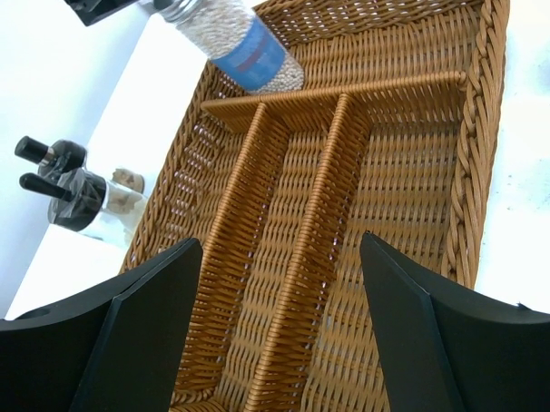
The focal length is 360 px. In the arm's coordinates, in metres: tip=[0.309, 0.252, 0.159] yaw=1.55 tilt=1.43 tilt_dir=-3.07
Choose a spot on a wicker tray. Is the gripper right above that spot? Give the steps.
Wicker tray: pixel (279, 180)
Spot straight below the gripper: (387, 304)
Gap right in the image ≈ -0.087 m
Gap up in the image ≈ 0.127 m
Image right, in the arm's axes = (cos(yaw), sin(yaw)) = (cos(1.55), sin(1.55)) = (0.021, 1.000)
Image up, in the arm's axes = (-sin(yaw), cos(yaw)) = (-1.000, 0.021)
Move = gap right * image right + gap up * image up = -0.087 * (0.021, 1.000) + 0.127 * (-1.000, 0.021) = (-0.129, -0.084) m
Target = tip + move = (0.309, 0.252) + (-0.129, -0.084) = (0.180, 0.168) m
Distance to move = sqrt((-0.129)^2 + (-0.084)^2) = 0.154 m
Lined up (within 0.02 m)? 0.154 >= 0.02, so no
